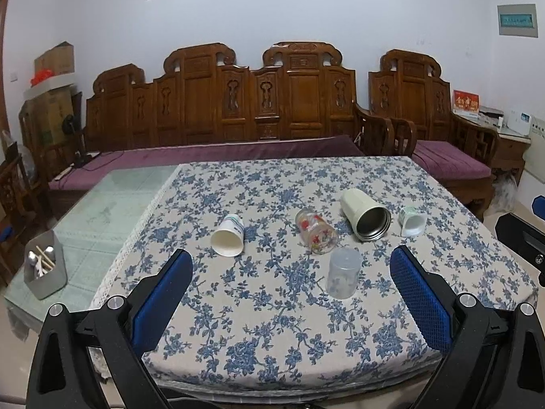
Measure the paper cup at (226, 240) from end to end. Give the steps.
Physical size ~ 9.2 cm
Edges: (226, 256), (227, 214)
Size in the image = sqrt((227 - 226)**2 + (256 - 214)**2) = 42 px
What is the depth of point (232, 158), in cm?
131.2
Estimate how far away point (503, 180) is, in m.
1.337
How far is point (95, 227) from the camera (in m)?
0.556
